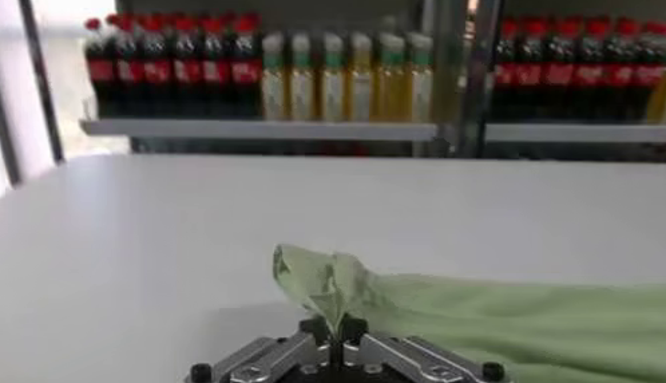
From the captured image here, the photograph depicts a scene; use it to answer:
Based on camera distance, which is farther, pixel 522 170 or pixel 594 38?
pixel 594 38

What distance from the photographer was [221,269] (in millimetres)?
331

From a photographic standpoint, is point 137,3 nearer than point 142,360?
No

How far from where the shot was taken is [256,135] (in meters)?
1.098

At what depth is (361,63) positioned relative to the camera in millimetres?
1078

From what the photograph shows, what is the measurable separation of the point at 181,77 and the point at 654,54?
1.130m

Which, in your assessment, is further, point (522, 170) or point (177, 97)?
point (177, 97)

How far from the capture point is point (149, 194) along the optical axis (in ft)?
1.489

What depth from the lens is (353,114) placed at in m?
1.107

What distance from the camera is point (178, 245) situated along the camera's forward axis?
1.180ft

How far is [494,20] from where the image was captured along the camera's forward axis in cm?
92.6

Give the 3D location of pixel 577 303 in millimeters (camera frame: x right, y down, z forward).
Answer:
(161, 74, 295)

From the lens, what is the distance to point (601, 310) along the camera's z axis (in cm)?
29.0

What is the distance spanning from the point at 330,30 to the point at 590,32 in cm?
68.3

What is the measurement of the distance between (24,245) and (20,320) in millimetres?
108

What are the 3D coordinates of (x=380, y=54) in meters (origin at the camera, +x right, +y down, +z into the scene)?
(0.115, -0.339, 1.113)

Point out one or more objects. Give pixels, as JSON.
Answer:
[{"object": "green cloth", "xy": [325, 287]}]

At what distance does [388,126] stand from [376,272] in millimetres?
793
